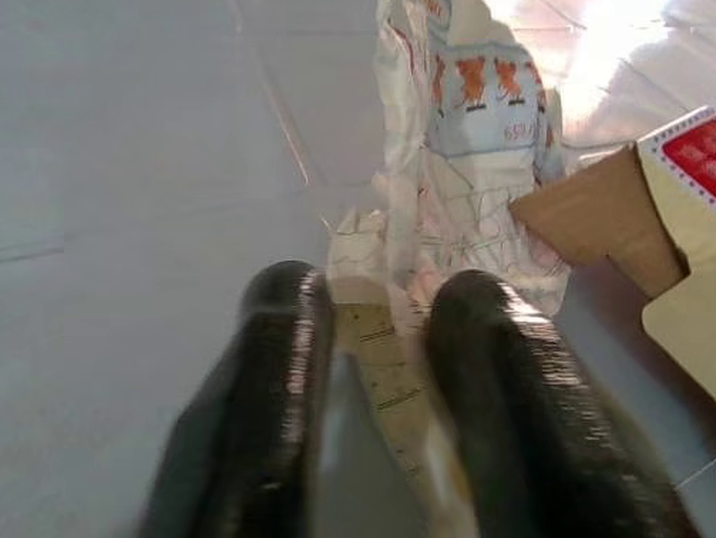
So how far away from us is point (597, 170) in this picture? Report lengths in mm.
It's about 187 mm away.
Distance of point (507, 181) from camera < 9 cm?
nope
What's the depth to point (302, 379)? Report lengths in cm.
About 7.1 cm from the camera.
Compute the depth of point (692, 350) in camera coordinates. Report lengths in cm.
It's roughly 14.9 cm from the lens.
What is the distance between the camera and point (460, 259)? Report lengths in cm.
The camera is 14.4 cm from point (460, 259).
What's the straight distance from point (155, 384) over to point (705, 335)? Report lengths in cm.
Estimated: 13.7 cm.
